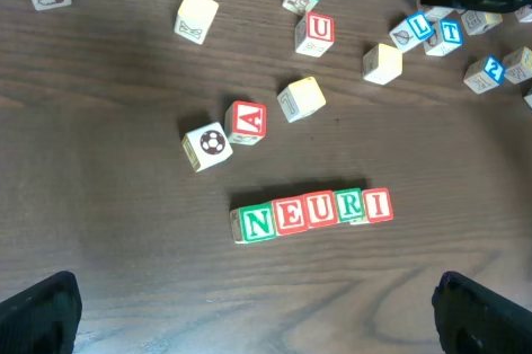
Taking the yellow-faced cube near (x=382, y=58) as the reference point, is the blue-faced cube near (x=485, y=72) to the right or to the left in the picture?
right
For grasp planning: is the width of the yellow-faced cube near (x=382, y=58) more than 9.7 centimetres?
no
